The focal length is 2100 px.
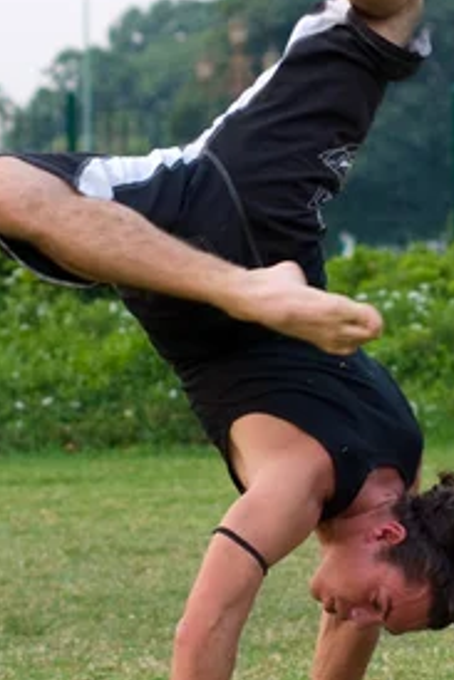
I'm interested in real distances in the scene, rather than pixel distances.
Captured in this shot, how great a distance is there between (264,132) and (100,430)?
28.6 feet

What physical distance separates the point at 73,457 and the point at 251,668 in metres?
6.71

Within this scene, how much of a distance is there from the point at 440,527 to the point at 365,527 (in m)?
0.17

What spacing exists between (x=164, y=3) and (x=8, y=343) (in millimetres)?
59192

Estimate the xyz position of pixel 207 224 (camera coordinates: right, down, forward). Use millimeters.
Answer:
(-46, -267, 4845)

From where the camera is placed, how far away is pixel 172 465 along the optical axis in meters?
12.6

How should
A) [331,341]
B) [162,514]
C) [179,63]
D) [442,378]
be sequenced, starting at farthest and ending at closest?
[179,63], [442,378], [162,514], [331,341]

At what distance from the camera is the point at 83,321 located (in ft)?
49.3

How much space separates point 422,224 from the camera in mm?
18651

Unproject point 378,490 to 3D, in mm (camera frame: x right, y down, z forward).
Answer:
(353, 350, 4901)

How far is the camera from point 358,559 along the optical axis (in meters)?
4.84

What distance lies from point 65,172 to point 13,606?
345cm

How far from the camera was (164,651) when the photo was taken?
6.89 m

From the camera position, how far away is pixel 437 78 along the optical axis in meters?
37.5

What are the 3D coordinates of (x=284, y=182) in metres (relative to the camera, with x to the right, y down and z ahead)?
(0.13, -0.37, 4.91)

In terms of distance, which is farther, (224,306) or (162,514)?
(162,514)

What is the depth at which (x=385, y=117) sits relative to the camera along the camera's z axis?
29049mm

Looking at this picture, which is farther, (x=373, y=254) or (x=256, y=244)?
(x=373, y=254)

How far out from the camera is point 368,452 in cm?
489

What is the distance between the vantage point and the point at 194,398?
508cm

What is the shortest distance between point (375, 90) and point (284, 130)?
256mm

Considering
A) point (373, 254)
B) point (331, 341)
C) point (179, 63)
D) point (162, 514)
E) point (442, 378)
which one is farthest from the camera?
point (179, 63)

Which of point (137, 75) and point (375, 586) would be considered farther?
point (137, 75)
